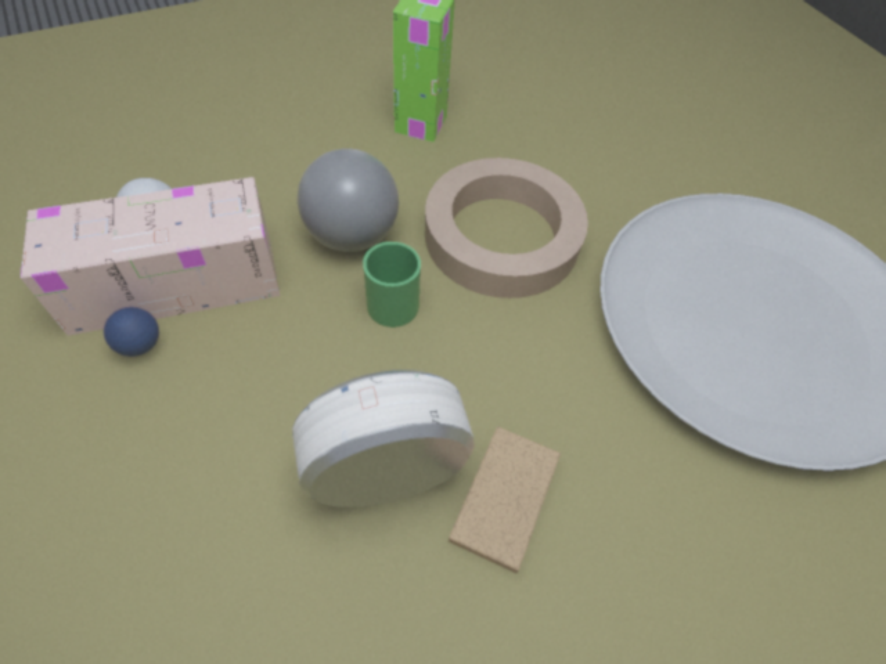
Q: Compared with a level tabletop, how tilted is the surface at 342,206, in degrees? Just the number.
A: 52
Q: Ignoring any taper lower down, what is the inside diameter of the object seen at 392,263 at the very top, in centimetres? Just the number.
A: 3.1
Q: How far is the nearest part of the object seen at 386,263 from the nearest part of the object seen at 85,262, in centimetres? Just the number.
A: 5.7
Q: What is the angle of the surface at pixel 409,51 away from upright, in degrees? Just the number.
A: 0
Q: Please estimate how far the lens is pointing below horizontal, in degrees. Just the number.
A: 56
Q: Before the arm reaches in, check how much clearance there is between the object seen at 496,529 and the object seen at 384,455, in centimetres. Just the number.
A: 1.4
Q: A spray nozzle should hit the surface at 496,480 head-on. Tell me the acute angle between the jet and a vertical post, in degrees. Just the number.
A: 0
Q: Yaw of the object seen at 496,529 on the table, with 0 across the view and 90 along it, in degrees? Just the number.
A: 66
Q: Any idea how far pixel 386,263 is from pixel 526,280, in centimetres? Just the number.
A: 9.0
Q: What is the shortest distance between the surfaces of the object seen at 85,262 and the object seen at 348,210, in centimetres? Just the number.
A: 2.3
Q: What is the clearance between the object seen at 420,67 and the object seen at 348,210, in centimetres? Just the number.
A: 8.3
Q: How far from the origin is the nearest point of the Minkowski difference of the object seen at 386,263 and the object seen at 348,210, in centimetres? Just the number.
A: 1.8
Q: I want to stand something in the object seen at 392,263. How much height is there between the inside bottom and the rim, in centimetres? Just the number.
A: 4.0
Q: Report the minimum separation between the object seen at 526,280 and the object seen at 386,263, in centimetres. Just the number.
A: 2.7
